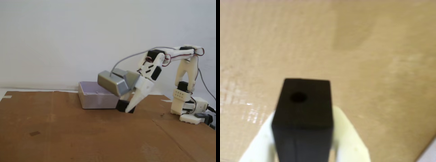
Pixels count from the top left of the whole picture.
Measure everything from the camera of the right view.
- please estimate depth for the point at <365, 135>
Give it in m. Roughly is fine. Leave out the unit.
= 0.20
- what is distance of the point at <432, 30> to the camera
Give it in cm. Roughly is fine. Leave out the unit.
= 16
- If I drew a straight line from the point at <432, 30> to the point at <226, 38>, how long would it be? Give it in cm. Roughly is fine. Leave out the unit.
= 11
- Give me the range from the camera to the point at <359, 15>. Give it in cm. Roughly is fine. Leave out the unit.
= 15
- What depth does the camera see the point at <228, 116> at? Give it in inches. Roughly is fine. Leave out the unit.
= 7
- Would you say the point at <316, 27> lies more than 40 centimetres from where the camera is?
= no
